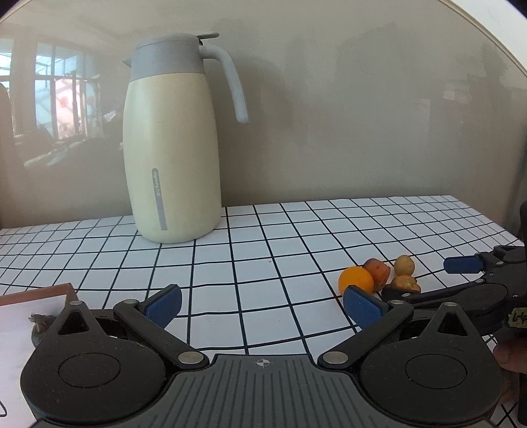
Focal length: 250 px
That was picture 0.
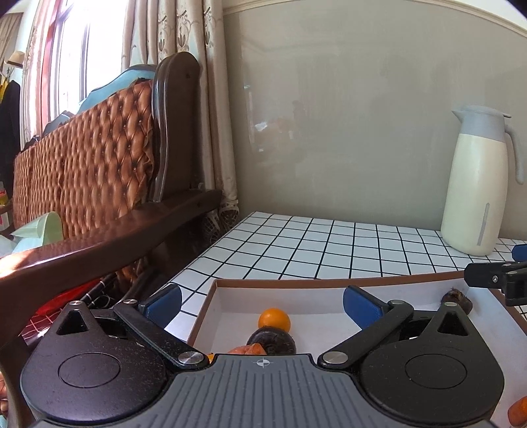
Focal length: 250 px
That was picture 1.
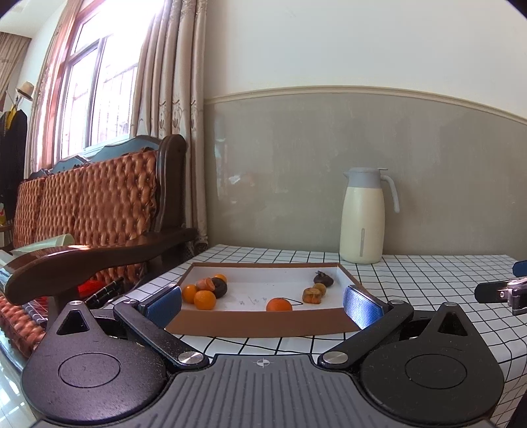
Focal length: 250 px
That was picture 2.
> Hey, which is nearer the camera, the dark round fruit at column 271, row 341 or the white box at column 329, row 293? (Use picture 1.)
The dark round fruit
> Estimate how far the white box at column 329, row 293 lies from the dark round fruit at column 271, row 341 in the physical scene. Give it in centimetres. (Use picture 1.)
Approx. 8.9 cm
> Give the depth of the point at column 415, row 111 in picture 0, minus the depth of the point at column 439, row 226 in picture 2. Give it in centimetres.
-27.6 cm
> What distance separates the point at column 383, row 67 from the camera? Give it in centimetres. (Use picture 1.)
Approx. 40.0 cm
